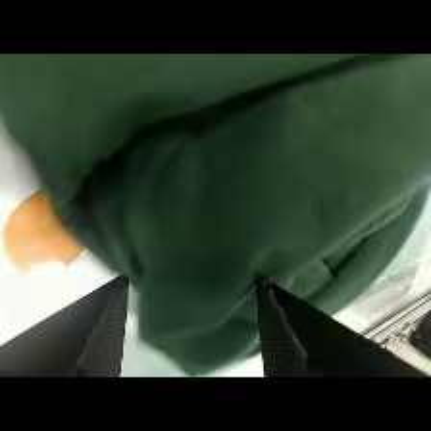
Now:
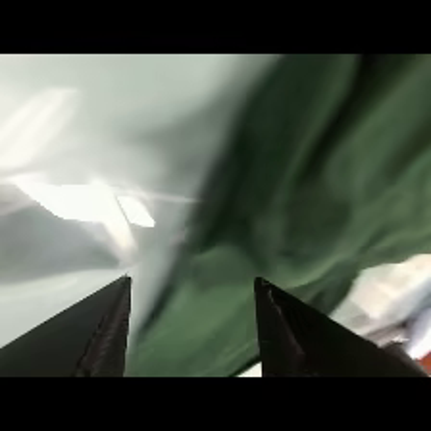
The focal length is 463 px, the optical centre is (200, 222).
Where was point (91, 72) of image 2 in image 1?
out of view
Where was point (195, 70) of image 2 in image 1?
out of view
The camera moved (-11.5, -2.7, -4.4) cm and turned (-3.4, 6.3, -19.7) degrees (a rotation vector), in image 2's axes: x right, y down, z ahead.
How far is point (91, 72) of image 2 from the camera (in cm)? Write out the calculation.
Same point in image 1: out of view, so can't triangulate
Depth by eye ≈ 12.1 cm
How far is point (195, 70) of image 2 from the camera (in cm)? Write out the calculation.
Same point in image 1: out of view, so can't triangulate
Depth by eye ≈ 14.0 cm
